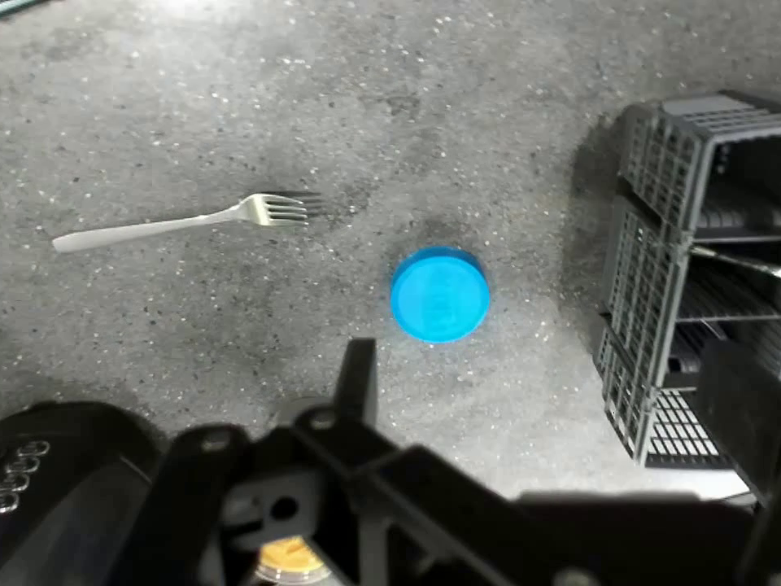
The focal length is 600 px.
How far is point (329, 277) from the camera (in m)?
0.441
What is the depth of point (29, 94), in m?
0.372
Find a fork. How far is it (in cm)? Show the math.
Location: (265, 208)
Edge pixels: (71, 233), (306, 206)
Span in pixels = √((306 − 71)² + (233 − 206)²) = 237 px
Actual span ≈ 16.5 cm
Depth = focal length × actual span ÷ span in pixels = 600 × 16.5 ÷ 237 = 41.8 cm
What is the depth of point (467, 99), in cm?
38.7
